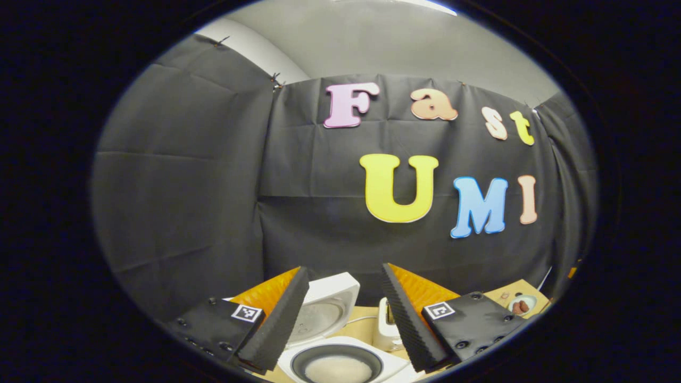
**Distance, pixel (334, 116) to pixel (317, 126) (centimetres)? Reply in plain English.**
roughly 10.4 centimeters

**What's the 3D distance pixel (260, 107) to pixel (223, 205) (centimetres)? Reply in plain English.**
Somewhere around 62.7 centimeters.

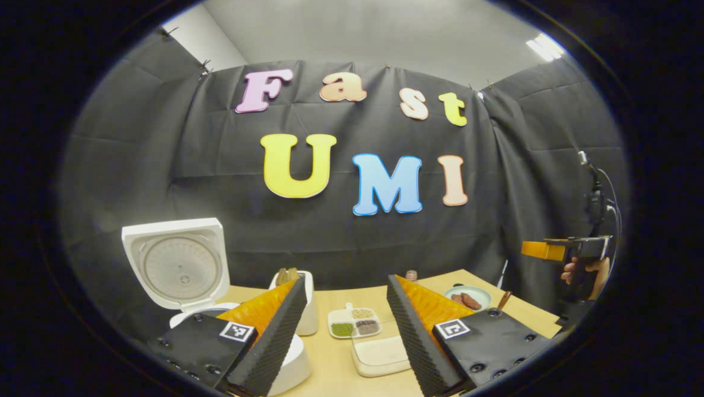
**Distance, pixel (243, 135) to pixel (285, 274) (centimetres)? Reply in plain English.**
roughly 73.1 centimeters

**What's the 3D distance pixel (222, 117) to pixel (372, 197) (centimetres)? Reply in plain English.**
Somewhere around 90.2 centimeters.

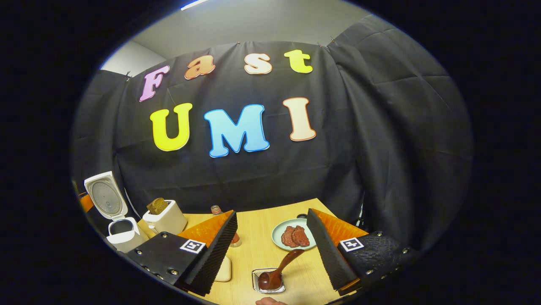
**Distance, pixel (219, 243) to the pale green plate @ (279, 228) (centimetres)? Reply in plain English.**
roughly 49.5 centimeters

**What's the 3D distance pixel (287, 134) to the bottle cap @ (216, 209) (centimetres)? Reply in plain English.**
Somewhere around 58.5 centimeters.

